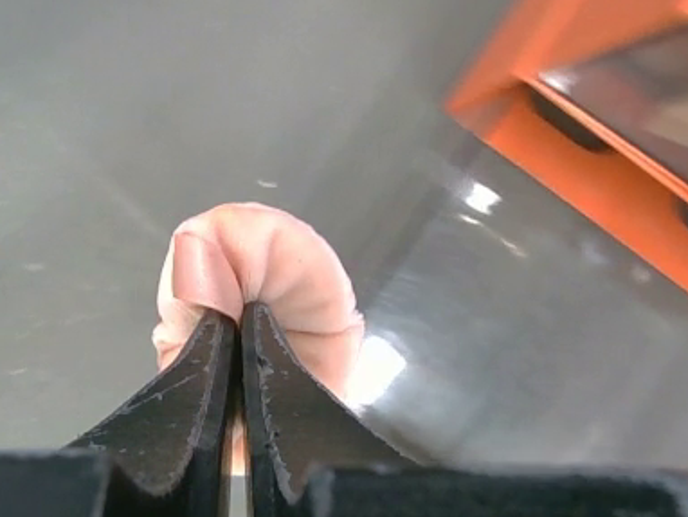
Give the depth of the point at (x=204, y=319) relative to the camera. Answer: 0.13 m.
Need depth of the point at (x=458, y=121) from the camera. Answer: Close to 0.28 m.
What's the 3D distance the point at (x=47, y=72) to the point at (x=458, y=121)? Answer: Straight line: 0.16 m.
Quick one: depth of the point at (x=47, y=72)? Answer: The camera is 0.25 m from the point at (x=47, y=72).
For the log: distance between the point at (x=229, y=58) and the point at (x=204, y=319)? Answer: Approximately 0.16 m.
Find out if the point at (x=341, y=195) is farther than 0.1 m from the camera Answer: yes
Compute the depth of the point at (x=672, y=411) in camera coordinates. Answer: 0.31 m, roughly.
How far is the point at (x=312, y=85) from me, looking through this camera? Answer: 0.27 m from the camera.
